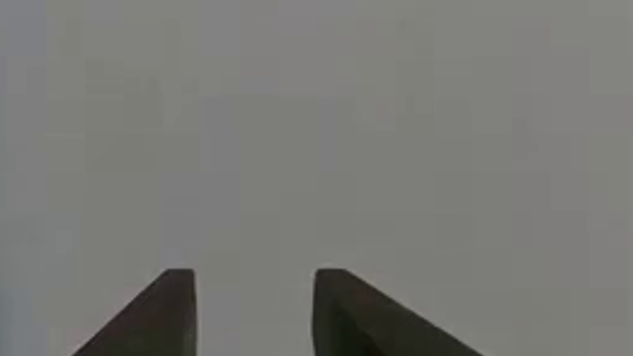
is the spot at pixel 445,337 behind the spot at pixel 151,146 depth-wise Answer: no
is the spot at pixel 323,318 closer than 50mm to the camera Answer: no
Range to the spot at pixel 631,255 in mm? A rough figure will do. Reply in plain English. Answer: The spot at pixel 631,255 appears at a camera distance of 189mm.
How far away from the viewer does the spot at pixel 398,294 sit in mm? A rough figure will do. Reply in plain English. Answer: From the lens, the spot at pixel 398,294 is about 195mm away.
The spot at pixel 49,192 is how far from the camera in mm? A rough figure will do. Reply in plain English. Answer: The z-distance from the camera to the spot at pixel 49,192 is 203mm.
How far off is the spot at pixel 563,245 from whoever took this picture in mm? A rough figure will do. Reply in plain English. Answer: In this image, the depth of the spot at pixel 563,245 is roughly 191mm.
